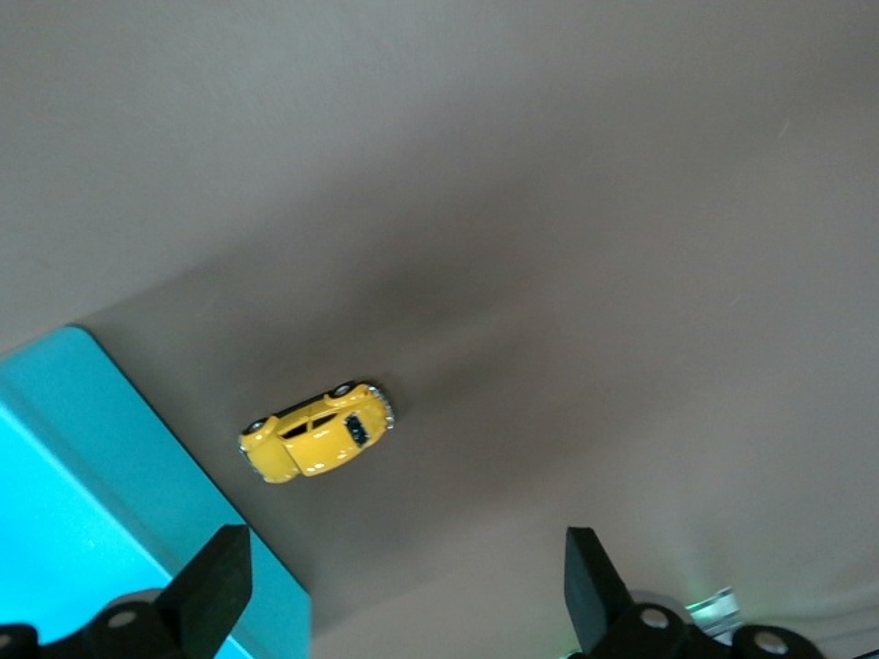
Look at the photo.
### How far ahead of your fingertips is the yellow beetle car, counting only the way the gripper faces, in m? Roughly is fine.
0.20 m.

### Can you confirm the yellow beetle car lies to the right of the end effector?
No.

